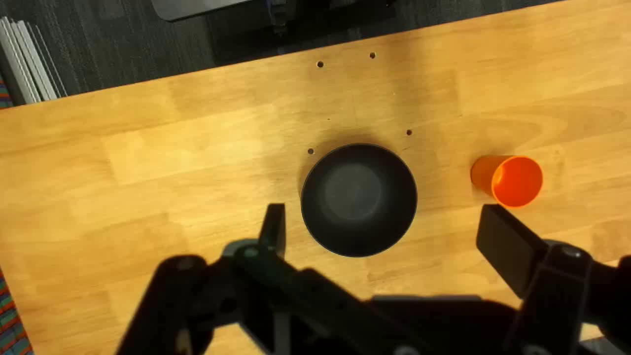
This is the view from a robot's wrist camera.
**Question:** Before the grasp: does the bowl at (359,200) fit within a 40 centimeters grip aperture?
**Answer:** yes

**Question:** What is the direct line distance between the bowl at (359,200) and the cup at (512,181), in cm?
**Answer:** 24.9 centimeters

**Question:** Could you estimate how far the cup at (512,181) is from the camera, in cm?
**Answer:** 58.2 centimeters

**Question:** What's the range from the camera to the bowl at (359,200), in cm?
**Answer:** 59.1 centimeters

